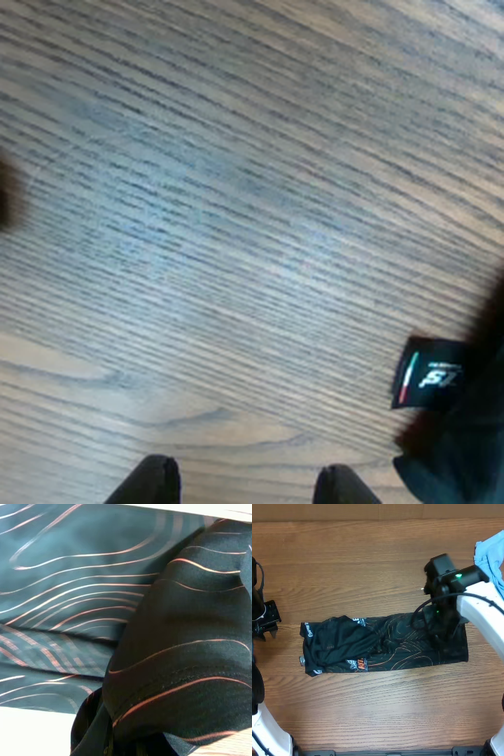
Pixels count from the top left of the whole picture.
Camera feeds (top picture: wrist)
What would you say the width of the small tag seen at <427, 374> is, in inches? 0.8 in
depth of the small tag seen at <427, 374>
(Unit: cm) 20.0 cm
